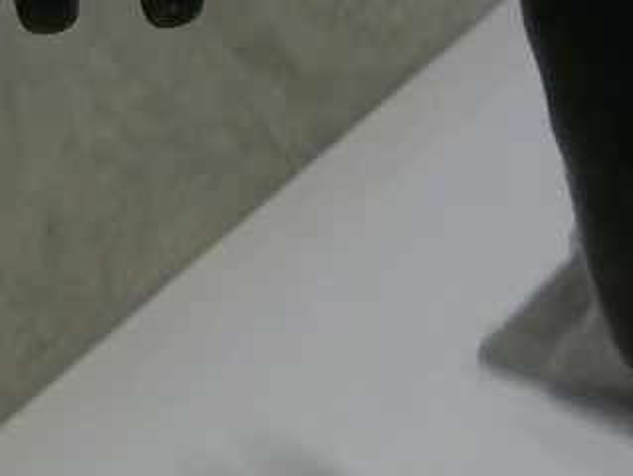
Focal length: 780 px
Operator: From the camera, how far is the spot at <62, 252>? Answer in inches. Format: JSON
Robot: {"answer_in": 24.4}
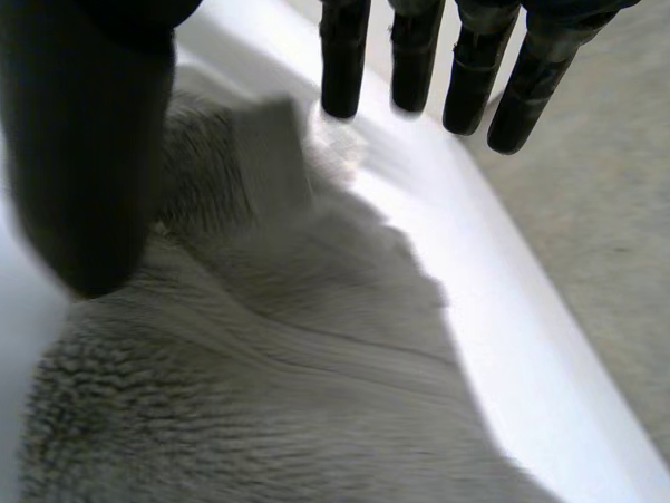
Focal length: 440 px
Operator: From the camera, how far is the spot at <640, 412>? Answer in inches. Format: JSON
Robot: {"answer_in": 20.6}
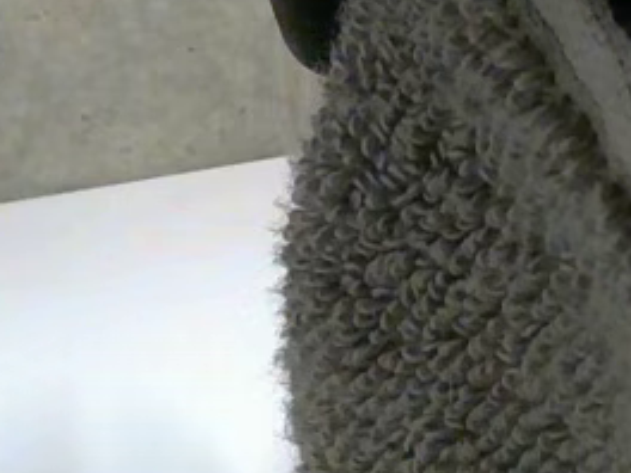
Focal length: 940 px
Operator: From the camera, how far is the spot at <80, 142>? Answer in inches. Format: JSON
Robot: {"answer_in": 25.9}
